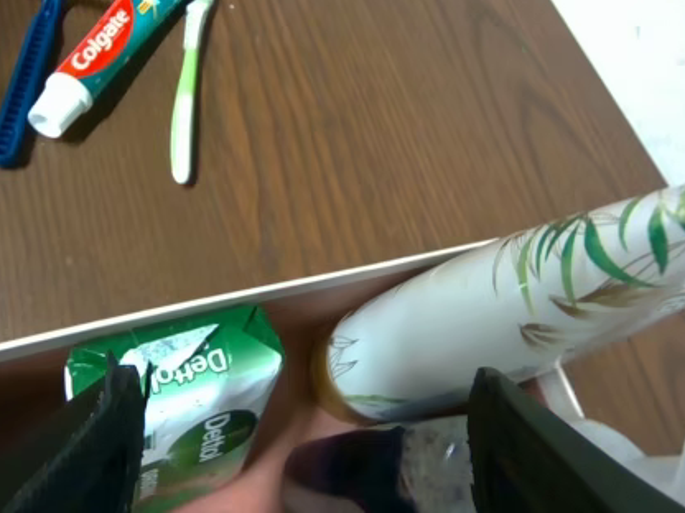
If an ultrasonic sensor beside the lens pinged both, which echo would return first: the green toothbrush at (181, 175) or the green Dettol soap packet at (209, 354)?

the green Dettol soap packet

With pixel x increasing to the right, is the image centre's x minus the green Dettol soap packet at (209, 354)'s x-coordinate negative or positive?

positive

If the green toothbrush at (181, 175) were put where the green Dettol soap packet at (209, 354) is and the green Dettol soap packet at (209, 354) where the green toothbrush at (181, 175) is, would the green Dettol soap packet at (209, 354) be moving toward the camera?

no

